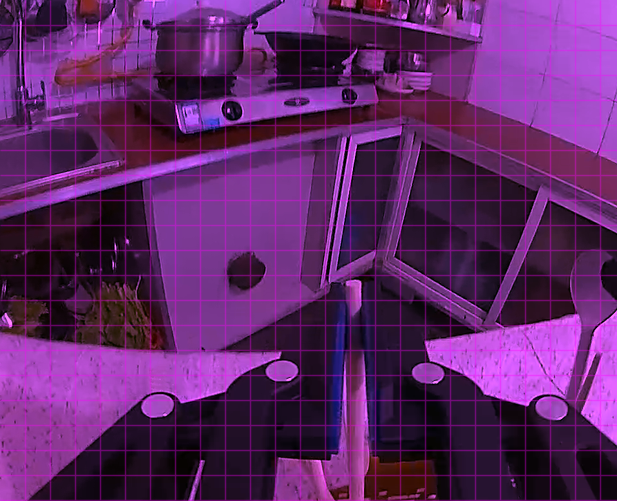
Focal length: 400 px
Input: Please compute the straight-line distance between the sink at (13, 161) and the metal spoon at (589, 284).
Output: 1.028 metres
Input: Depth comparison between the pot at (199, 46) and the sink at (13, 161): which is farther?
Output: the pot
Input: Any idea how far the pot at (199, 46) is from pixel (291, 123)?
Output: 0.331 metres
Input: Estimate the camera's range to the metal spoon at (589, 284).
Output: 0.166 metres
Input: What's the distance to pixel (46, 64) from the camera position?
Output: 0.888 metres
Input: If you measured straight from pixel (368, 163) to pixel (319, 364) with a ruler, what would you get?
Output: 1.272 metres
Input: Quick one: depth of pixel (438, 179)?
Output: 1.345 metres
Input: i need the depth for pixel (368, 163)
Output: 1.303 metres
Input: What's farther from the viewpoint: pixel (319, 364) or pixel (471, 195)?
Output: pixel (471, 195)
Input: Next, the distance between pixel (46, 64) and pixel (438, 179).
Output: 1.359 metres
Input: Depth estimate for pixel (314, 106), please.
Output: 1.088 metres
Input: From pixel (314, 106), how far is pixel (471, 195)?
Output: 0.616 metres
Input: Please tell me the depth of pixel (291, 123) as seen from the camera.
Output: 1.053 metres
